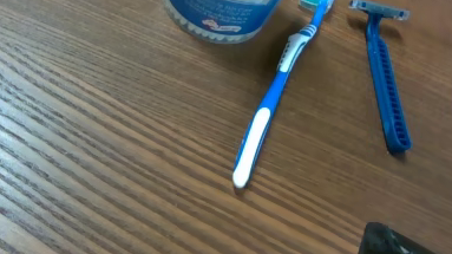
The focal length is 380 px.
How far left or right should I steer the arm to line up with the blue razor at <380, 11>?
right by 0.145 meters

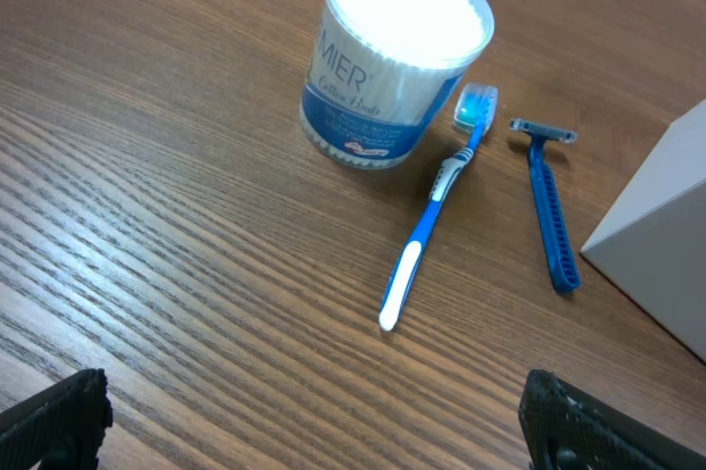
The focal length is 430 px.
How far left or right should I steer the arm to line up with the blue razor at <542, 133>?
right by 0.143 meters

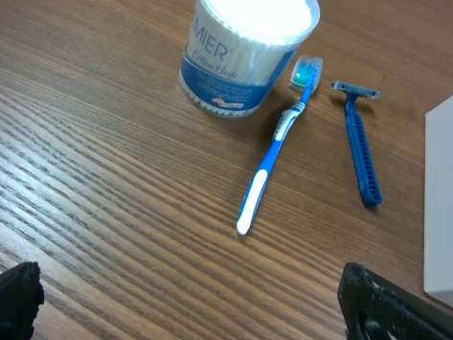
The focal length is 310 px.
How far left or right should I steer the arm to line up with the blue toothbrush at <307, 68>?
right by 0.105 meters

